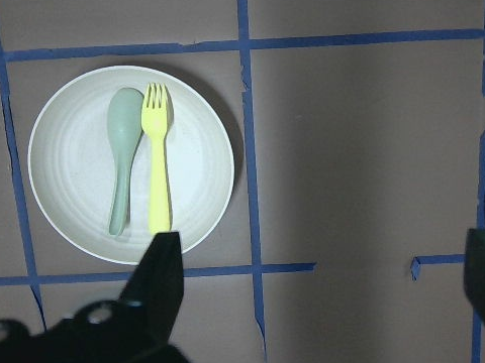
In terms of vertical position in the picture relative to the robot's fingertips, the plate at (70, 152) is further up.
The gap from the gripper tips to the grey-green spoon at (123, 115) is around 35.3cm.
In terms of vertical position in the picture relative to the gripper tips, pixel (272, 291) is further down.
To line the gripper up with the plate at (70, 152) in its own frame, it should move 24.0cm to the left and 5.2cm down.
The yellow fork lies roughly 33.7cm from the fingertips.
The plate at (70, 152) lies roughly 39.6cm from the fingertips.
